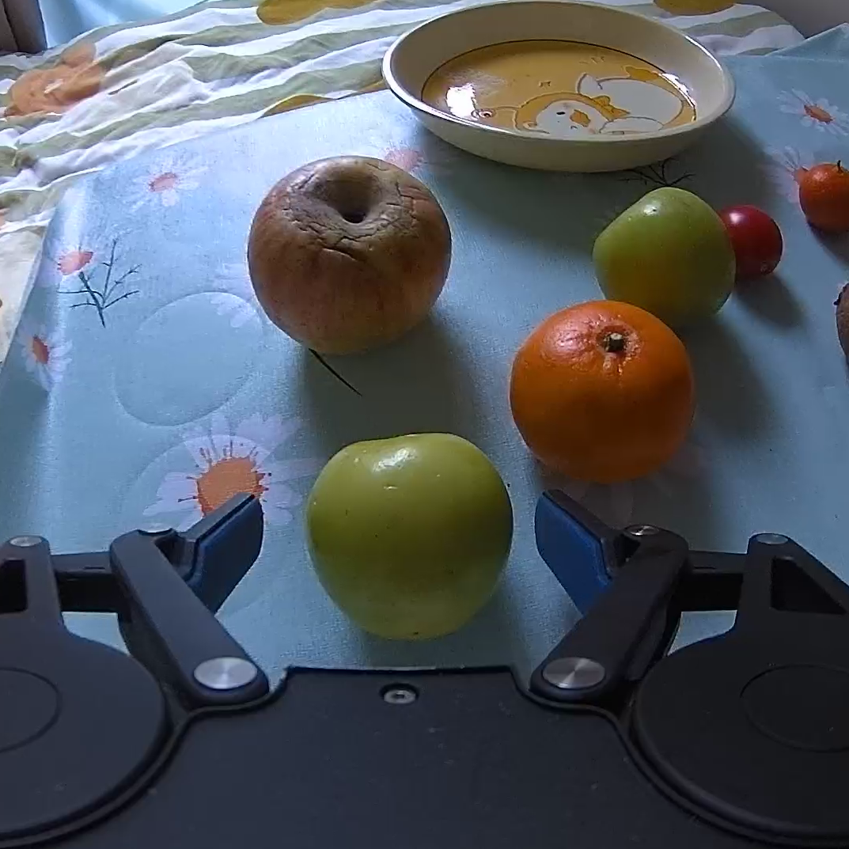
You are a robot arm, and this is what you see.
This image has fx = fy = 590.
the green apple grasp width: 2.0 inches.
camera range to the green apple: 5.2 inches.
